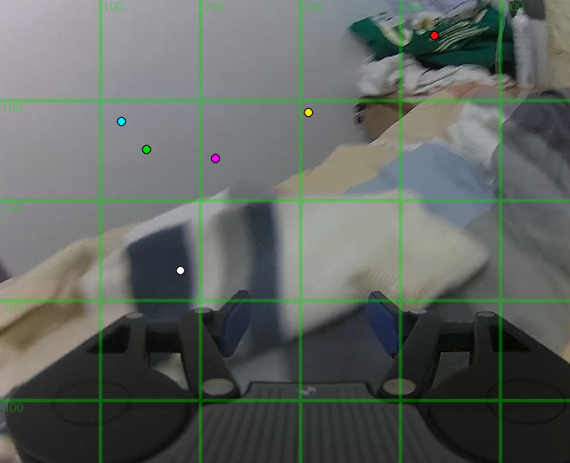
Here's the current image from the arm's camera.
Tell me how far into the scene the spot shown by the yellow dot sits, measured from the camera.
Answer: 40.7 in
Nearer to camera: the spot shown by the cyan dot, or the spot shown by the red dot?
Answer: the spot shown by the red dot
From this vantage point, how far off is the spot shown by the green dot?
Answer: 38.3 in
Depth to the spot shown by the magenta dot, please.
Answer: 41.3 in
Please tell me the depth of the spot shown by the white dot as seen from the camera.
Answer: 12.9 in
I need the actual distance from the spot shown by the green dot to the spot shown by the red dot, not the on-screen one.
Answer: 40.7 in
